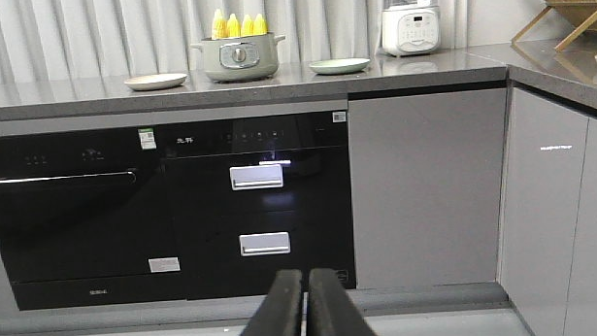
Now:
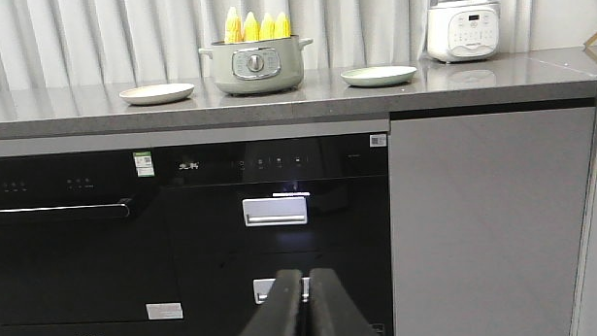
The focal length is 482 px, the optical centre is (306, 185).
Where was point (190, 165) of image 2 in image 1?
[186, 139]
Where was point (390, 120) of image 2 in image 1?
[348, 100]
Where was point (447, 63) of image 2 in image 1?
[398, 57]
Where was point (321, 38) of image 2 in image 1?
[293, 35]
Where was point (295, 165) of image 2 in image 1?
[273, 138]
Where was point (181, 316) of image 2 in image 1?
[178, 268]
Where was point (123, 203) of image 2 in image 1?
[130, 171]
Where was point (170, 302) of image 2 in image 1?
[169, 257]
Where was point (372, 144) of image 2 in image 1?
[334, 120]
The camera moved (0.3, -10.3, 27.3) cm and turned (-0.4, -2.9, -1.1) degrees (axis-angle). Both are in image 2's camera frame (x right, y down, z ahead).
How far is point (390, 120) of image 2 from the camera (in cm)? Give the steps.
In image 1: (348, 100)
Lens distortion: small
Corrected for the turn = (348, 100) rotated by (0.4, 2.9, 1.1) degrees = (374, 97)
Parallax in y = 97 − 120 = -23 px
Pixels from centre = 97 − 185 = -88 px
Depth = (focal length × move down − pixels from centre × move ahead) / parallax = (482 × (-10.3) − (-88) × 27.3) / (-23) = (-4964.6 − (-2402.4)) / (-23) = -2562.2 / (-23) = 111.4 cm
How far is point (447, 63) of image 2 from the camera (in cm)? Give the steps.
In image 1: (398, 57)
Lens distortion: small
Corrected for the turn = (398, 57) rotated by (0.4, 2.9, 1.1) degrees = (426, 54)
Parallax in x = 426 − 447 = -21 px
Pixels from centre = 426 − 306 = 120 px
Depth = (focal length × move right − pixels from centre × move ahead) / parallax = (482 × 0.3 − 120 × 27.3) / (-21) = (144.6 − 3276) / (-21) = -3131.4 / (-21) = 149.1 cm
